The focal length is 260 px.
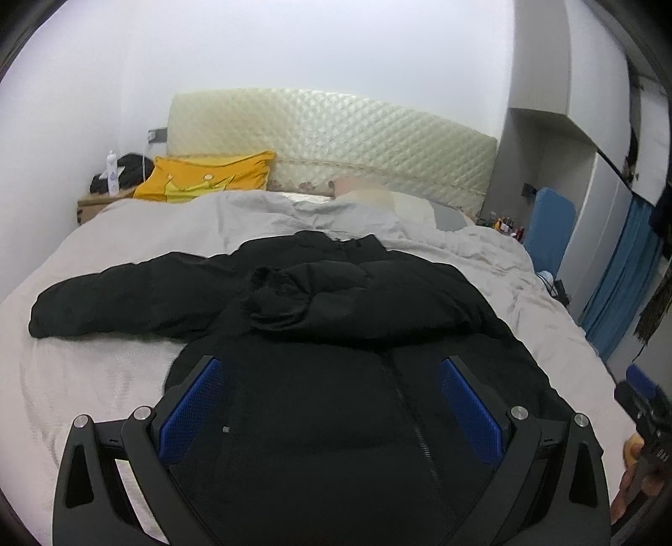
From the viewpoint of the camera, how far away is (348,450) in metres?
0.21

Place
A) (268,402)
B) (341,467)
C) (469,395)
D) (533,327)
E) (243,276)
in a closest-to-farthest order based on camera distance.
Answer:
(469,395) → (341,467) → (268,402) → (243,276) → (533,327)

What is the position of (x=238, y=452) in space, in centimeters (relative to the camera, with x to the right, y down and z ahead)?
(-8.8, 16.2, 19.2)

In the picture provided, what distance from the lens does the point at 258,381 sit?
268 mm

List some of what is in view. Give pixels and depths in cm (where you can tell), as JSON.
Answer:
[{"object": "cream padded headboard", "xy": [332, 135], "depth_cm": 105.9}, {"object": "white bottle", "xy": [113, 171]}, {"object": "bed", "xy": [83, 378]}, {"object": "wrinkly grey blanket", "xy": [251, 217], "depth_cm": 67.2}, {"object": "black puffy jacket", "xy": [336, 294], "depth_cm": 35.7}, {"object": "yellow pillow", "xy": [205, 177], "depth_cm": 94.4}]

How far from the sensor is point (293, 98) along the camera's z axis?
0.96 m

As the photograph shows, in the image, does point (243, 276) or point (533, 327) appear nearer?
point (243, 276)

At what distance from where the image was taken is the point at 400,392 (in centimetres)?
27.9

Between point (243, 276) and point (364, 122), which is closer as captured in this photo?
point (243, 276)

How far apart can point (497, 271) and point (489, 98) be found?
1.08m

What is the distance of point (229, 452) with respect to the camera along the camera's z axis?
191mm

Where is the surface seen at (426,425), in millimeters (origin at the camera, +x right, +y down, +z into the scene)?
(102, 157, 235)

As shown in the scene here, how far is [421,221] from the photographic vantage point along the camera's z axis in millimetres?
913

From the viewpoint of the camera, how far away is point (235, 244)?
0.57m

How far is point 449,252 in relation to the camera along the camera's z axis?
0.75 m

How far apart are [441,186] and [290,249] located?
100.9 centimetres

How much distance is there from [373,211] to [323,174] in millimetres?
483

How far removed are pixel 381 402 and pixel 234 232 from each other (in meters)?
0.53
